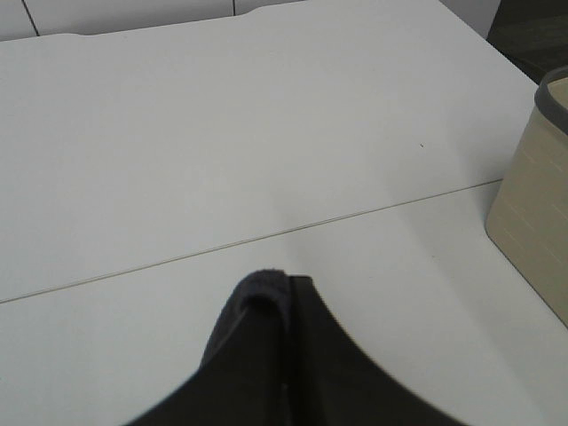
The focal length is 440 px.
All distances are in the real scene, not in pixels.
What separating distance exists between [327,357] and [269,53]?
2.679ft

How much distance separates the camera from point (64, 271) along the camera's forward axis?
52.6 centimetres

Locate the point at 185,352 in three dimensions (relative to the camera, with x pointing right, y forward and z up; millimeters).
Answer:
(-101, 459, -166)

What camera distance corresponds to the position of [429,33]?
0.88 m

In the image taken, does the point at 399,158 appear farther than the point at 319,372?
Yes

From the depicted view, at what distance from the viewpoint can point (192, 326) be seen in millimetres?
479

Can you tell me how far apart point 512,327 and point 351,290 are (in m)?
0.17

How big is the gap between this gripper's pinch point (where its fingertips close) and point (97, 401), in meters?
0.39

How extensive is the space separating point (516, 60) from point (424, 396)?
2.29m

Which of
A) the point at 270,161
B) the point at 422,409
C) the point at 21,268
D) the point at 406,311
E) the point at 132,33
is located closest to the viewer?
the point at 422,409

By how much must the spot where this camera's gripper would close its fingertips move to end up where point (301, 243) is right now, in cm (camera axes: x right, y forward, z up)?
(2.4, 42.8, -3.1)

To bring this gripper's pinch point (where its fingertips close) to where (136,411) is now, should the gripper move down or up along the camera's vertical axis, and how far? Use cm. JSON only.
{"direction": "down", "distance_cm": 17.6}

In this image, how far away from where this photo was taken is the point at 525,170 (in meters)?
0.46

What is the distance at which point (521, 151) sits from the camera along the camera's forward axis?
0.46m

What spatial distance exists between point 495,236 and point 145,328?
1.389ft

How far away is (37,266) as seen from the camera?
531mm

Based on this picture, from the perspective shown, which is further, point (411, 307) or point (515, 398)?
point (411, 307)

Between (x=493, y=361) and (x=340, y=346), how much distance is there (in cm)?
44.5

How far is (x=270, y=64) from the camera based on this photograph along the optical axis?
0.81 meters

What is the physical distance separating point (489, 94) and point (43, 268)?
720mm

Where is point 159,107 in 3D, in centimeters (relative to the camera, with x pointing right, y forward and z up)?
(-20.4, 73.1, 14.3)

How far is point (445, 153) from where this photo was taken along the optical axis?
654mm

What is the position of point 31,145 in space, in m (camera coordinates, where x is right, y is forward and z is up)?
(-0.380, 0.671, 0.072)

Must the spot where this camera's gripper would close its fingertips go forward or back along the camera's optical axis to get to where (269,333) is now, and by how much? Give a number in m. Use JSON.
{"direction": "back", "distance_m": 0.033}

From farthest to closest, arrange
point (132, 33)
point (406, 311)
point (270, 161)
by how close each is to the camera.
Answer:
point (132, 33)
point (270, 161)
point (406, 311)

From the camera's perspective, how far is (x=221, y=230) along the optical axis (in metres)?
0.56

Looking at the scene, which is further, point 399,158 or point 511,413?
point 399,158
